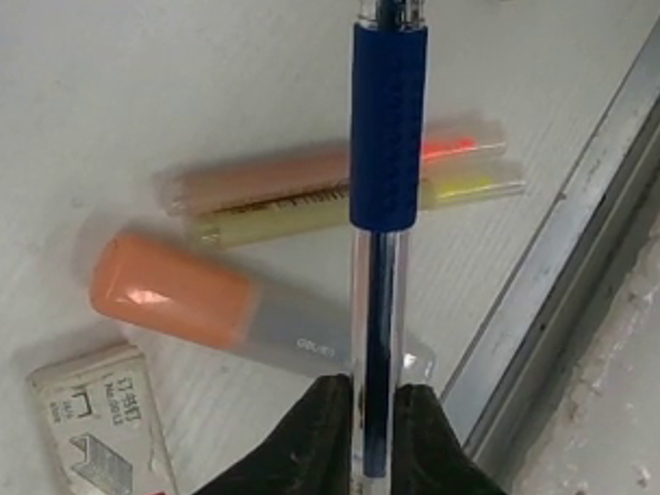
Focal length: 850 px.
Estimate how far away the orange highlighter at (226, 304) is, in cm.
24.6
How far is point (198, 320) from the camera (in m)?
0.24
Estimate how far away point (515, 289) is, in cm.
32.3
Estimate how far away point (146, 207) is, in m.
0.24
